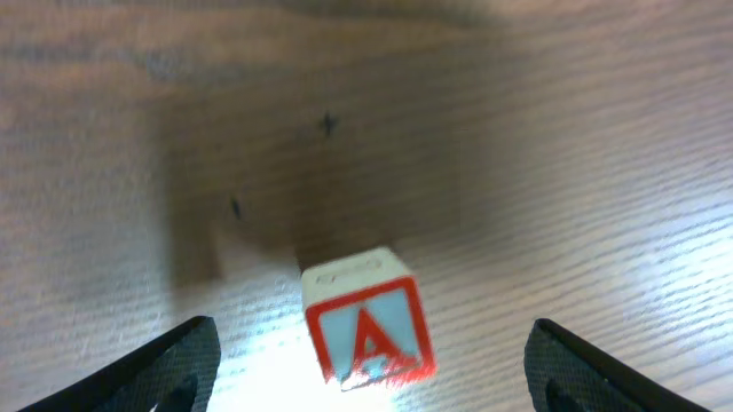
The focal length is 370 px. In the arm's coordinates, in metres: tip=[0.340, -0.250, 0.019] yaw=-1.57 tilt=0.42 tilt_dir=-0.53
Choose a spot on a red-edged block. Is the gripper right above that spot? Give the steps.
Red-edged block: at (406, 366)
Going straight down, the gripper lands at: (365, 337)
Offset right in the image ≈ 0.009 m
Offset up in the image ≈ -0.006 m
Image right, in the arm's axes = (cos(yaw), sin(yaw)) = (cos(-1.57), sin(-1.57)) = (0.001, -1.000)
Image up, in the arm's axes = (-sin(yaw), cos(yaw)) = (1.000, 0.001)
Move = offset right · image right + offset up · image up = 0.009 · (0.001, -1.000) + (-0.006) · (1.000, 0.001) = (-0.006, -0.009) m
Target = tip + move = (0.340, -0.250) + (-0.006, -0.009) = (0.334, -0.259) m
Length of the move = √((-0.006)² + (-0.009)²) = 0.011 m
Lined up (within 0.02 m)? 0.011 < 0.02, so yes
